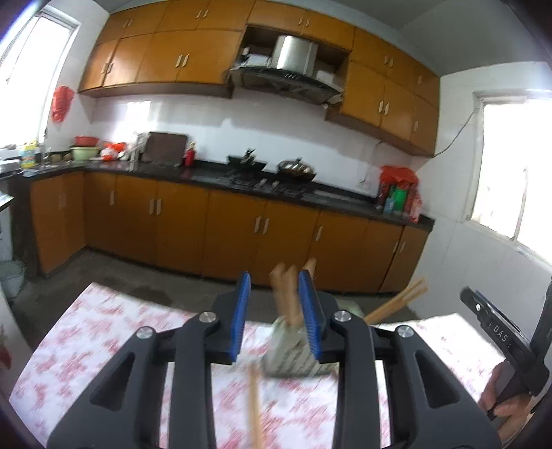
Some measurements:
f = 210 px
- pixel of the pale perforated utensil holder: [293, 352]
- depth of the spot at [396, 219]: 156cm
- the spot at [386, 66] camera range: 132cm
